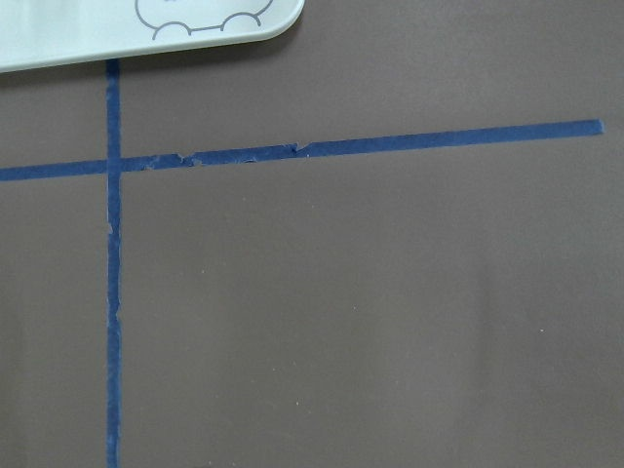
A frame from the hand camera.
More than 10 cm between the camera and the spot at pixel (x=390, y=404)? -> Yes.
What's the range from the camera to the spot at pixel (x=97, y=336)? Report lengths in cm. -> About 31.0 cm.
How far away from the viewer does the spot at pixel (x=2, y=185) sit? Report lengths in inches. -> About 12.9 in.
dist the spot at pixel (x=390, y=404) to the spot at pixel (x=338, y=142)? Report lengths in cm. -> About 17.3 cm.
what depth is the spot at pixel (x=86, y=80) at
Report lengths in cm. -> About 32.7 cm.
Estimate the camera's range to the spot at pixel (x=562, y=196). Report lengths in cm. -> About 28.4 cm.
